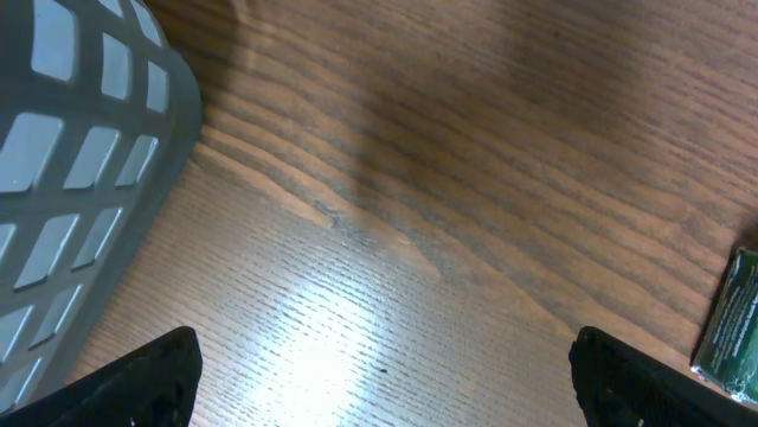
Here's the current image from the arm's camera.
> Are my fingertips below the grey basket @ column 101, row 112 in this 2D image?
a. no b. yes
b
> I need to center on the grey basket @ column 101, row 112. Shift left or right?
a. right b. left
b
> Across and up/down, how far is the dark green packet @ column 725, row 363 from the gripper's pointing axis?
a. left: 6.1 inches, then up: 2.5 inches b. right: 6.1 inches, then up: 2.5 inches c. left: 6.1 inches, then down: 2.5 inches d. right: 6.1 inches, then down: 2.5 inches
d
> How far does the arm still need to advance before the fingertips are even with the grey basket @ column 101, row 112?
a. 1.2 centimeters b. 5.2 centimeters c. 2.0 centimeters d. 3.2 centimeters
b
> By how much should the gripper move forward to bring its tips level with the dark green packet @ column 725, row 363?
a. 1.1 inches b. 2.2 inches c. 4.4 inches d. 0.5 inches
b
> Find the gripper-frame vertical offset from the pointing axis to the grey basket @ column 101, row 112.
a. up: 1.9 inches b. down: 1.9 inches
a
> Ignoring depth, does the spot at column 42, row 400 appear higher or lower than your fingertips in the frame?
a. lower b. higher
a
